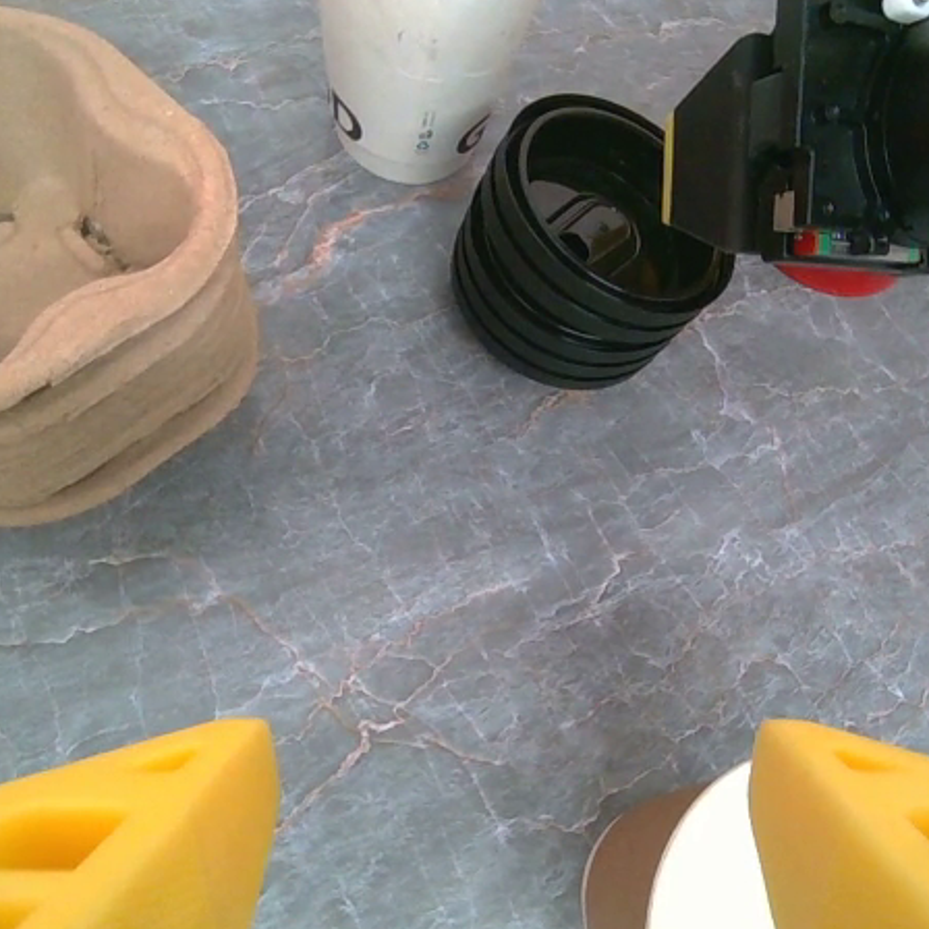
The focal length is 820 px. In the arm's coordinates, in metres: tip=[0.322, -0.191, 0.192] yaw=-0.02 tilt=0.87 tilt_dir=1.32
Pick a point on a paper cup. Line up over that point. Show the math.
Paper cup: pixel (421, 30)
Where the gripper would land: (373, 777)
Gap right in the image: about -0.005 m (as if seen from straight overhead; perspective puts the point's pixel right of the landing spot)
Gap up in the image: about 0.219 m
Image right, in the arm's axes = (cos(yaw), sin(yaw)) = (cos(-0.02), sin(-0.02)) = (1.000, -0.020)
Image up, in the arm's axes = (-sin(yaw), cos(yaw)) = (0.020, 1.000)
Move = gap right * image right + gap up * image up = -0.005 * (1.000, -0.020) + 0.219 * (0.020, 1.000) = (-0.001, 0.219) m
Target = tip + move = (0.322, -0.191) + (-0.001, 0.219) = (0.321, 0.028) m
Length of the move = sqrt((-0.001)^2 + 0.219^2) = 0.219 m
Lined up to begin with (within 0.02 m)? 0.219 >= 0.02, so no
